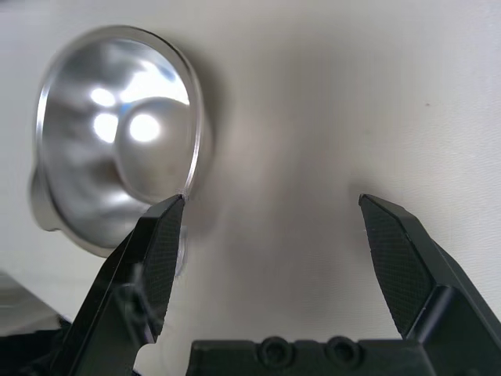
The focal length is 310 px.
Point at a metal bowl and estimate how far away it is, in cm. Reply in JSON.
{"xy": [120, 113], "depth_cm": 19.3}
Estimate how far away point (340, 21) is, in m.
0.139
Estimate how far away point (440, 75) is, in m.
0.122
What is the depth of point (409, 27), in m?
0.126
